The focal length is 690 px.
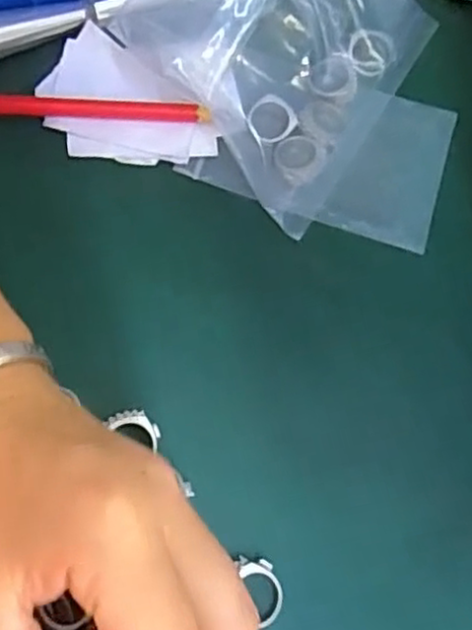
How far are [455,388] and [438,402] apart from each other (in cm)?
1.1

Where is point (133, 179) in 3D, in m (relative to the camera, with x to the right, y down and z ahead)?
(-0.049, -0.065, 0.327)

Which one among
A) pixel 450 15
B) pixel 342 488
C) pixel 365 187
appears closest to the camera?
pixel 342 488

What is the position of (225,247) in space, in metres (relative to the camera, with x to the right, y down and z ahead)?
(-0.006, -0.032, 0.327)

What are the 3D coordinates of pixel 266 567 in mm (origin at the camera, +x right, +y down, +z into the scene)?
(11, 100, 281)

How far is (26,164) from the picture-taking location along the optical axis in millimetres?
321

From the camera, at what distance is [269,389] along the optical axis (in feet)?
1.037

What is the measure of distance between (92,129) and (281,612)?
22.9cm

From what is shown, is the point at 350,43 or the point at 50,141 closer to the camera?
the point at 50,141

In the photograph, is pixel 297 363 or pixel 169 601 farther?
pixel 297 363

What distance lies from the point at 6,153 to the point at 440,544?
260 millimetres

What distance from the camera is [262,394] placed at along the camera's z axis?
1.035ft

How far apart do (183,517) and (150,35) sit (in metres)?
0.225

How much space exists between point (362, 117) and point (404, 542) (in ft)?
0.648

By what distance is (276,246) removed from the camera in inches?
12.91

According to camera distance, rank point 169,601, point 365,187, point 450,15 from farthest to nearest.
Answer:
1. point 450,15
2. point 365,187
3. point 169,601

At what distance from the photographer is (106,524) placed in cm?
17.3

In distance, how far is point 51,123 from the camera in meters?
0.323

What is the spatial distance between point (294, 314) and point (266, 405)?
4.4 cm

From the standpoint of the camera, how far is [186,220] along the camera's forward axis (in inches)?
12.91

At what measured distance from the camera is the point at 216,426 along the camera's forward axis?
1.014 ft

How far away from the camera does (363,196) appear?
1.108ft

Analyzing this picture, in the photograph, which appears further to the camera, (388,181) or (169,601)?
(388,181)
